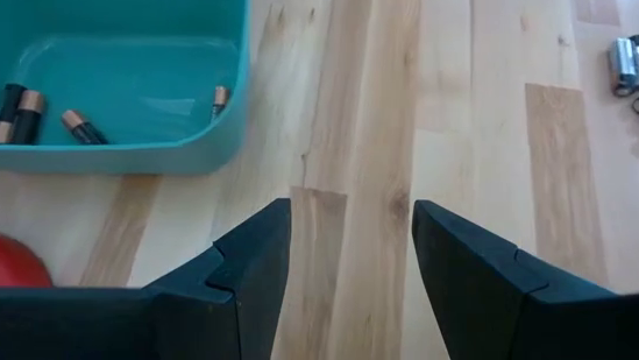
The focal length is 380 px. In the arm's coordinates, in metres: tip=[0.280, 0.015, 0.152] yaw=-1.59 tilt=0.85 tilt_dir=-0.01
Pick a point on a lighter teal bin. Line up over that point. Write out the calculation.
Lighter teal bin: pixel (125, 49)
Going straight down, the gripper lands at: (340, 295)
Gap right in the image ≈ -0.169 m
Gap up in the image ≈ 0.182 m
Image right, in the arm's axes = (cos(yaw), sin(yaw)) = (cos(-1.59), sin(-1.59)) = (-0.019, -1.000)
Image up, in the arm's axes = (-sin(yaw), cos(yaw)) = (1.000, -0.019)
Move = gap right × image right + gap up × image up = -0.169 × (-0.019, -1.000) + 0.182 × (1.000, -0.019) = (0.185, 0.166) m
New position = tip + move = (0.280, 0.015) + (0.185, 0.166) = (0.465, 0.181) m
Length of the move = √(0.185² + 0.166²) = 0.249 m
Lined up already (within 0.02 m)? 0.249 ≥ 0.02, so no
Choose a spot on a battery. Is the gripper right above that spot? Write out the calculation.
Battery: pixel (624, 76)
Going straight down, the gripper lands at: (340, 295)
Gap right in the image ≈ 0.227 m
Gap up in the image ≈ 0.157 m
Image right, in the arm's axes = (cos(yaw), sin(yaw)) = (cos(-1.59), sin(-1.59)) = (-0.019, -1.000)
Image up, in the arm's axes = (-sin(yaw), cos(yaw)) = (1.000, -0.019)
Move = gap right × image right + gap up × image up = 0.227 × (-0.019, -1.000) + 0.157 × (1.000, -0.019) = (0.153, -0.230) m
New position = tip + move = (0.280, 0.015) + (0.153, -0.230) = (0.433, -0.215) m
Length of the move = √(0.153² + (-0.230)²) = 0.276 m
Lined up (within 0.02 m)? 0.276 ≥ 0.02, so no
